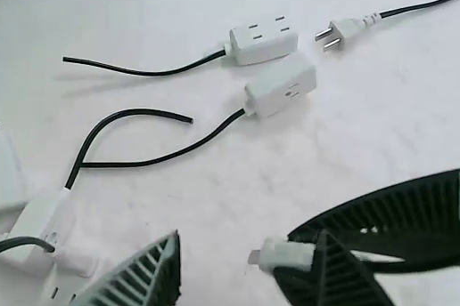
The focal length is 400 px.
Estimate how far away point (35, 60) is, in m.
0.30
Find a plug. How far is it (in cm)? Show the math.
Location: (263, 40)
Edge pixels: (226, 51), (295, 31)
Size in the image = √((295 − 226)² + (51 − 31)²) = 72 px
Physical size ≈ 5.0 cm
Distance from the camera = focal length × physical size / size in the image = 400 × 5.0 / 72 = 27.8 cm
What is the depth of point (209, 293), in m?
0.23
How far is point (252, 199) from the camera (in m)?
0.25
